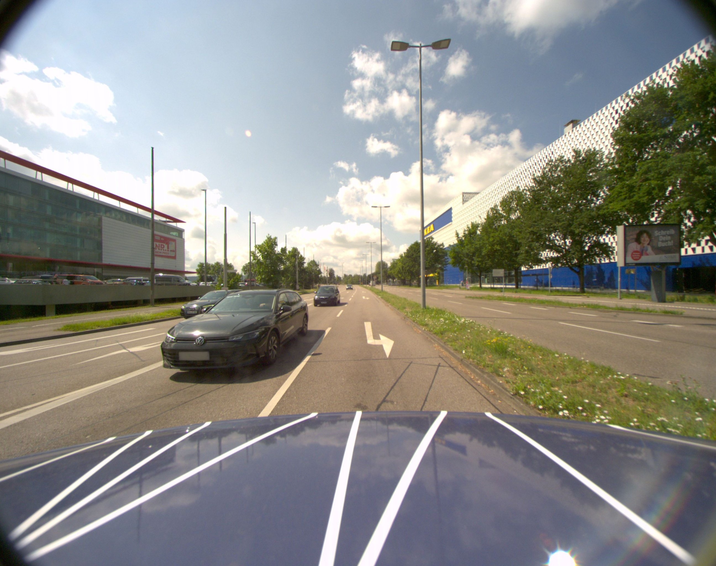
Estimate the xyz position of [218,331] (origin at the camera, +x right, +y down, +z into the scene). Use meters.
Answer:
(-2.57, 0.83, 4.60)

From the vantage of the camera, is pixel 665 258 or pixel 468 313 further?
pixel 665 258

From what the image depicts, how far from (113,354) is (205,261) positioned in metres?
30.4

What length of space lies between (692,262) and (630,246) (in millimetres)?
24309

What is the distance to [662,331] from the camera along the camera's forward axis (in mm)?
8570

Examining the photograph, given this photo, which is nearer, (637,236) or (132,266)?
(637,236)

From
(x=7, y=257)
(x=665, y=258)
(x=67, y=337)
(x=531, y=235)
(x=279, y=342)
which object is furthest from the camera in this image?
(x=7, y=257)

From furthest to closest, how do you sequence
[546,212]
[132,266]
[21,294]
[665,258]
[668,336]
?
[132,266] → [546,212] → [665,258] → [21,294] → [668,336]

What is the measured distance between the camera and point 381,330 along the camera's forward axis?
29.8ft

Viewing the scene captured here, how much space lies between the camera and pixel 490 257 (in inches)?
1651

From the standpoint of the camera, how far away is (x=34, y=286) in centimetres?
1545

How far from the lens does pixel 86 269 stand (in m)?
72.3

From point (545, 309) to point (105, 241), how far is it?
340 ft

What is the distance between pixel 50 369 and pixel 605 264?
188 ft

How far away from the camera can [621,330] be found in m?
8.86

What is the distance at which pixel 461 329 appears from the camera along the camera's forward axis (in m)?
7.98

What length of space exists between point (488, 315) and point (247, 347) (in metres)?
12.1

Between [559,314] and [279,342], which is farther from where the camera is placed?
[559,314]

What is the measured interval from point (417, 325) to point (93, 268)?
10079 centimetres

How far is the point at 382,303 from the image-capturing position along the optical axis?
2073 cm

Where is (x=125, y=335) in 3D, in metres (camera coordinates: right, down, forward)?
(-8.94, 1.89, 9.60)

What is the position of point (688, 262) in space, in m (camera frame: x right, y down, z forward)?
(39.36, -2.82, 30.11)

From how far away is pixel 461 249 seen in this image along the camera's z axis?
2037 inches
